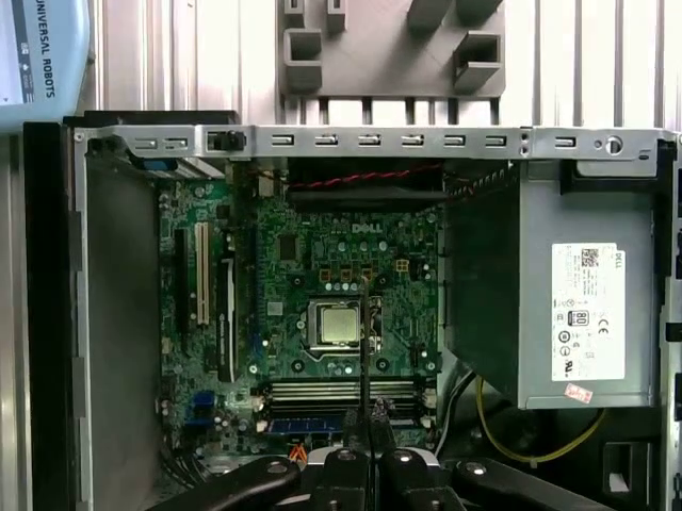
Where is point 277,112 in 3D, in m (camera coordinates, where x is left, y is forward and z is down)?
(0.056, 0.382, -0.135)

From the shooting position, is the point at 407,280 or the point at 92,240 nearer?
the point at 92,240

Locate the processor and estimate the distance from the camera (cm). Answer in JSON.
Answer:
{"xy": [337, 322], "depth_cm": 36.9}

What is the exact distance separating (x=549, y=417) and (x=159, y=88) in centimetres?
46.9

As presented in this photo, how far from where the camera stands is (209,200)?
0.367 m

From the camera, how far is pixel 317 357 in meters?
0.374

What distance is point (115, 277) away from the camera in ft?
0.940

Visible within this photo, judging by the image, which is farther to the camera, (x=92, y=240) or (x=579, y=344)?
(x=92, y=240)

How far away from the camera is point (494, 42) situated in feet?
1.140

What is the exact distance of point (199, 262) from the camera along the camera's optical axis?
1.165 feet

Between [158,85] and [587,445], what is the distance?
0.468 meters

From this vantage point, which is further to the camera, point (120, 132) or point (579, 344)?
point (579, 344)

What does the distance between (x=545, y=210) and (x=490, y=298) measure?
7.0 cm

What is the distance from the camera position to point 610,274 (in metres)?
0.236

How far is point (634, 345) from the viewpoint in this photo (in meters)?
0.238

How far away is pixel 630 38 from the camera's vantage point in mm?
392

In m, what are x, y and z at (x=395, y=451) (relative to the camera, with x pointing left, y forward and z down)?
(-0.016, 0.119, 0.054)

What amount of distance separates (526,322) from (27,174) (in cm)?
27.4
